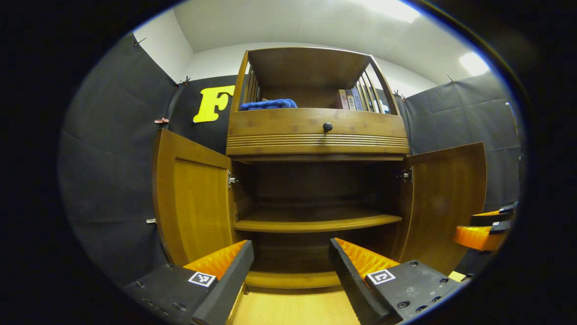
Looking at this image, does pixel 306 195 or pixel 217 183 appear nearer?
pixel 217 183

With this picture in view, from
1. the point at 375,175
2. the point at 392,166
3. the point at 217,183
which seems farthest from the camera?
the point at 375,175

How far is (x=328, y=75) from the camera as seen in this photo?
71.6cm

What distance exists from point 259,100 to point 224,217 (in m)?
0.749

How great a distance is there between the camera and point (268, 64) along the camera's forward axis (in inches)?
24.86

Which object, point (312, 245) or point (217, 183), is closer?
point (217, 183)

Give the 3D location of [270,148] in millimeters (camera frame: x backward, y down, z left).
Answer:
(-418, -44, 49)

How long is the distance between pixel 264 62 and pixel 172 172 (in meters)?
0.728

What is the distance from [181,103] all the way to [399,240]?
1.462 metres

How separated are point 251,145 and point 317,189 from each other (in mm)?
462

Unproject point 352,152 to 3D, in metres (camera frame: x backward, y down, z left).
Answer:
(-0.406, -0.033, -0.176)

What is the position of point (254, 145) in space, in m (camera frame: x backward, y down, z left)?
(-0.421, -0.053, 0.093)

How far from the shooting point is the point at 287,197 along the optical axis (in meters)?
0.756

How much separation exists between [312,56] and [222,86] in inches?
27.53

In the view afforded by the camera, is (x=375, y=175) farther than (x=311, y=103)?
No

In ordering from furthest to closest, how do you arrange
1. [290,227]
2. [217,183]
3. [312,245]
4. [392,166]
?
[312,245] > [392,166] > [290,227] > [217,183]

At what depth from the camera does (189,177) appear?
0.696 ft

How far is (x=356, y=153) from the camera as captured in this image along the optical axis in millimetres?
410

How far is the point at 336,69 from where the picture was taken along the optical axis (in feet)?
2.142

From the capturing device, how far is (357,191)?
742 mm

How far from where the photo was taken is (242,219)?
0.492 metres

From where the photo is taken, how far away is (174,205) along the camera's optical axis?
0.162 m

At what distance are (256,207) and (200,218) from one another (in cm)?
51.9
